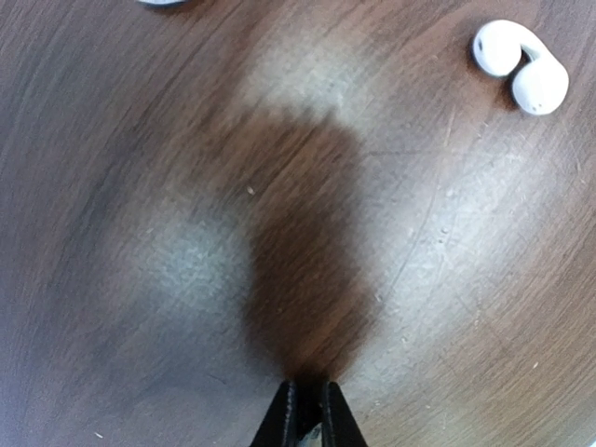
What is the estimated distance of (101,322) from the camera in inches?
3.45

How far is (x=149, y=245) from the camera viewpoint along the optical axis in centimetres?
8.0

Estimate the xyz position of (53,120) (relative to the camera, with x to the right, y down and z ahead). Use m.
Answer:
(-0.075, -0.034, 0.069)

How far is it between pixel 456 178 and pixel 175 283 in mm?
83

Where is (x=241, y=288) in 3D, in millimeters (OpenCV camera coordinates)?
(-18, 15, 84)

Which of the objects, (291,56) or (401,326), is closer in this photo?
(291,56)

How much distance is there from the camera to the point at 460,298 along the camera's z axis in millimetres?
86

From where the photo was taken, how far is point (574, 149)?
0.239ft

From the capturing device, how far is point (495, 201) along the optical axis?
78 millimetres

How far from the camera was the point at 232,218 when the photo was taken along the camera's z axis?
0.257 feet

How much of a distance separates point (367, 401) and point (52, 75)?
0.15 m

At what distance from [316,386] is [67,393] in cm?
11.2

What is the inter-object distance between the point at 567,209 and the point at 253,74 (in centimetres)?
10.4

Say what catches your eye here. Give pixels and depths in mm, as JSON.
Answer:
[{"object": "glossy white two-lobed plastic earbud", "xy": [541, 87], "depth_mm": 58}]

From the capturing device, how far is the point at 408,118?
2.82 inches

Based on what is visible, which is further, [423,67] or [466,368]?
[466,368]

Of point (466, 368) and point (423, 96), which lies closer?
point (423, 96)

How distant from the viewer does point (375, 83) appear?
69mm
